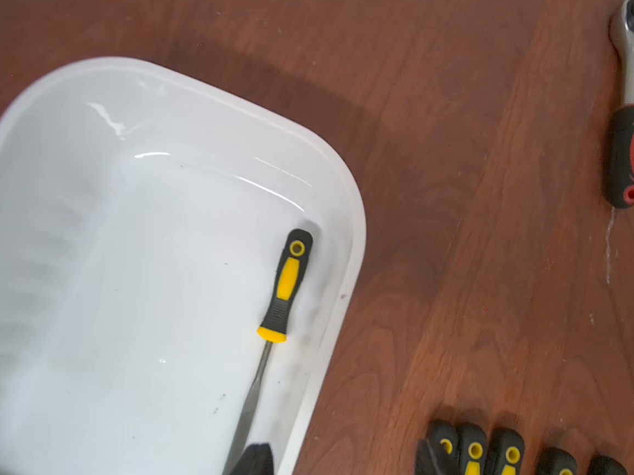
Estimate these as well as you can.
Operator: Along the viewing direction, how far away is pixel (371, 247)? A rough figure will do.
Robot: 24 cm.
Operator: Let me check the distance from pixel (194, 253) to pixel (43, 296). A rough figure will do.
Robot: 8 cm.
Operator: So how far away from us is pixel (194, 253) in this picture? A rough figure will do.
Robot: 23 cm.
Operator: Give the depth of pixel (580, 1) relative to the camera. A rough figure will do.
Robot: 28 cm.
Operator: How far back from the lens is pixel (50, 189)? A rough figure will do.
Robot: 20 cm.
